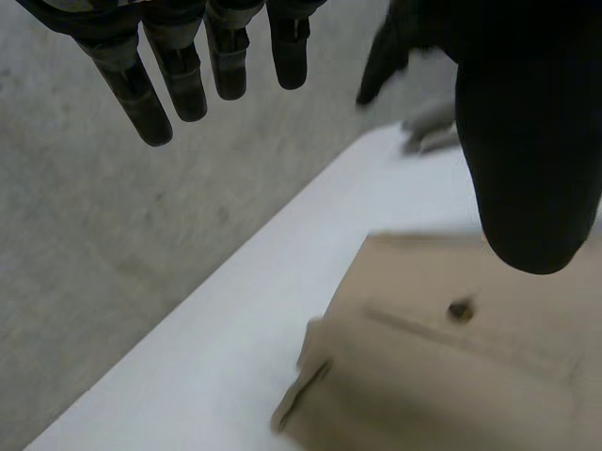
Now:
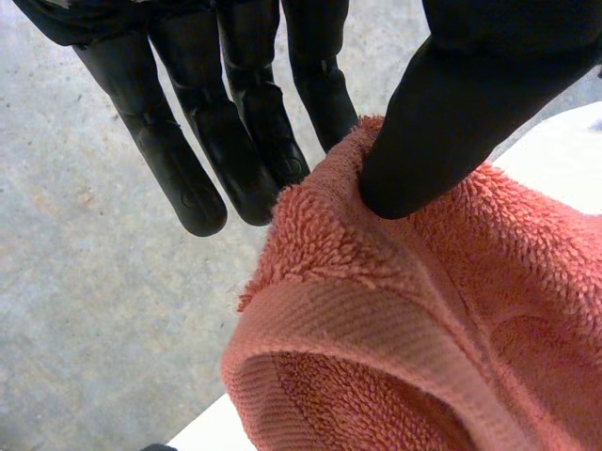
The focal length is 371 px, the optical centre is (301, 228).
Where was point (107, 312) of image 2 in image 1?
out of view
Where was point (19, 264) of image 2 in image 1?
out of view
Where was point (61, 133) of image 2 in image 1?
out of view
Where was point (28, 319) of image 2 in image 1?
out of view
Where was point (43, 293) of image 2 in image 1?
out of view
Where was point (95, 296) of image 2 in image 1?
out of view
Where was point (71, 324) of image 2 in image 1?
out of view
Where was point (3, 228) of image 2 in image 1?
out of view
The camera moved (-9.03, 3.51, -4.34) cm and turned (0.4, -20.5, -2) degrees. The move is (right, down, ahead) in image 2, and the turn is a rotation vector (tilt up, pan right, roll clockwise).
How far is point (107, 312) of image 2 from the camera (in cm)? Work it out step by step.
In image 1: out of view, so can't triangulate
Estimated depth ≈ 60.2 cm
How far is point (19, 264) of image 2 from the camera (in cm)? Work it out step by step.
In image 1: out of view, so can't triangulate
Estimated depth ≈ 56.5 cm
